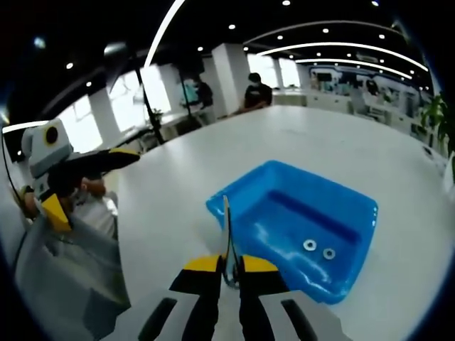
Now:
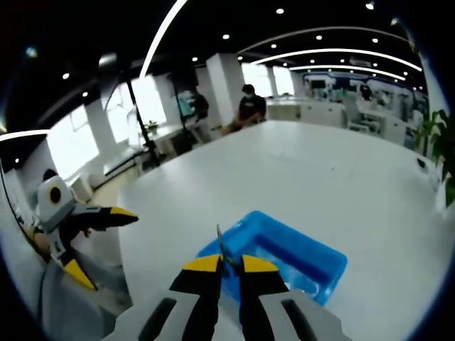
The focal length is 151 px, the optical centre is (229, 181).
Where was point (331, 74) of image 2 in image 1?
[338, 68]
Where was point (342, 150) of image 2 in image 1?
[350, 129]
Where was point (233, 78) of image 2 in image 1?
[239, 68]
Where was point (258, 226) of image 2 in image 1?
[273, 180]
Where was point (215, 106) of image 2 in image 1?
[220, 96]
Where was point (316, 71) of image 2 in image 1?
[322, 64]
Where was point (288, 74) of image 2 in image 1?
[295, 66]
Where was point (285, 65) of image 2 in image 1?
[291, 57]
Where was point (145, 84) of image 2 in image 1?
[150, 73]
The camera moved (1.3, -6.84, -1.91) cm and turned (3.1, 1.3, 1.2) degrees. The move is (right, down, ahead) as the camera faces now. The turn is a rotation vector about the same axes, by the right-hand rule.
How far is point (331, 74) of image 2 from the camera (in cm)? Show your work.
In image 1: (338, 68)
Lens distortion: too large to triangulate
Depth by eye ≈ 324.6 cm
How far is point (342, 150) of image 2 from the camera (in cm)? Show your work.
In image 1: (350, 129)
Lens distortion: too large to triangulate
Depth by eye ≈ 46.5 cm
